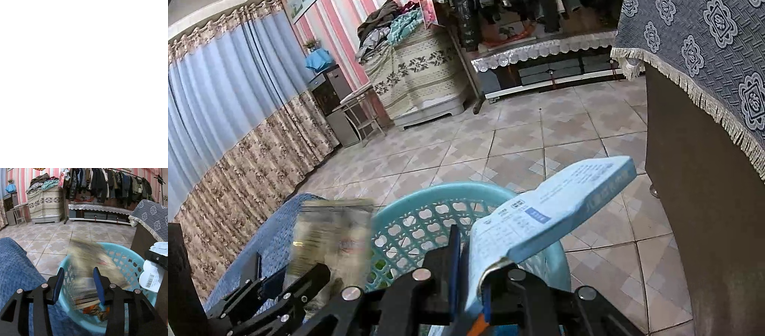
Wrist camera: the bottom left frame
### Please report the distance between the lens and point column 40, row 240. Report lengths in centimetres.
Approximately 120.6 cm.

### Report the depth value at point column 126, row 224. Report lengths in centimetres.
Approximately 192.5 cm.

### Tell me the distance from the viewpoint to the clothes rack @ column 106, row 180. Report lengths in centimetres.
Approximately 116.2 cm.

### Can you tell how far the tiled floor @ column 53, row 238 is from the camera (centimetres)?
Approximately 127.9 cm.

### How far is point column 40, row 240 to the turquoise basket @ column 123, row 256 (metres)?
Approximately 1.246 m.

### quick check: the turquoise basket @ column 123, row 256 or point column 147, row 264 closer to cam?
Point column 147, row 264.

